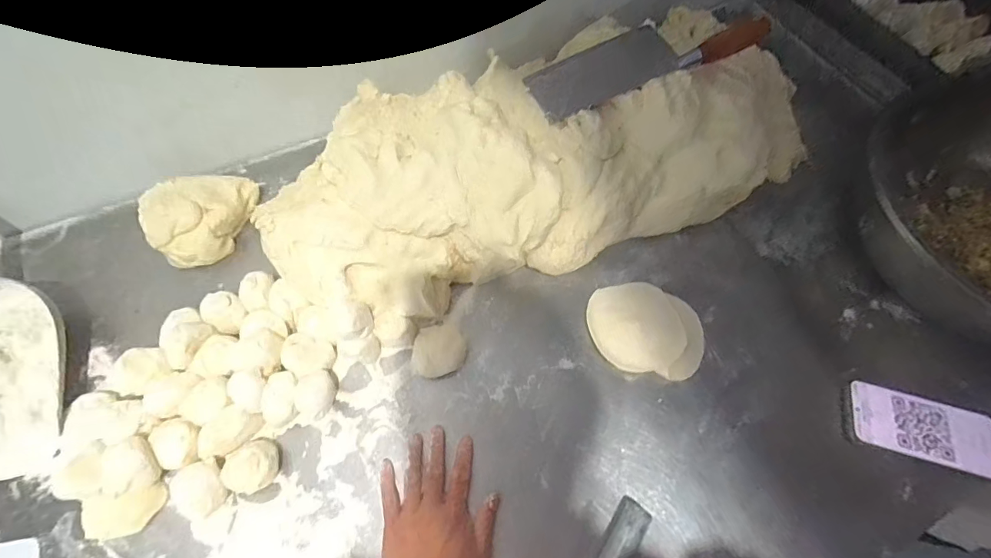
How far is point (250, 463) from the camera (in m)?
0.417
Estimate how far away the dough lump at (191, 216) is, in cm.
54.4
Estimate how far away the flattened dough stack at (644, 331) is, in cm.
52.5
